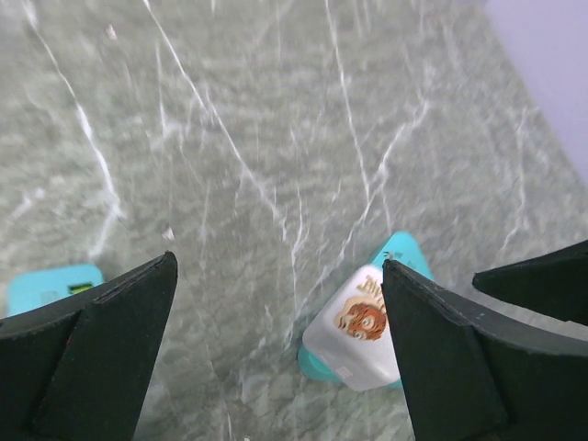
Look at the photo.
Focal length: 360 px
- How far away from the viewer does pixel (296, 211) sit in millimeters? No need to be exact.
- Along the camera's viewing axis, pixel (296, 211) is 328 mm out.
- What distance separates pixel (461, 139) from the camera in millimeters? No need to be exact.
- The camera is separated from pixel (461, 139) by 463 mm.
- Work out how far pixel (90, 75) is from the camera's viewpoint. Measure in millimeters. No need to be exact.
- The distance from the camera to pixel (90, 75) is 299 mm.
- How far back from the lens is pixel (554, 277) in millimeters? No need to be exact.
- The estimated depth of pixel (554, 277) from the camera is 205 mm.
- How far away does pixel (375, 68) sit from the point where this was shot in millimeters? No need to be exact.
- In this image, the depth of pixel (375, 68) is roughly 446 mm.
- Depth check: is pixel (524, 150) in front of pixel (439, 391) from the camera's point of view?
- No.
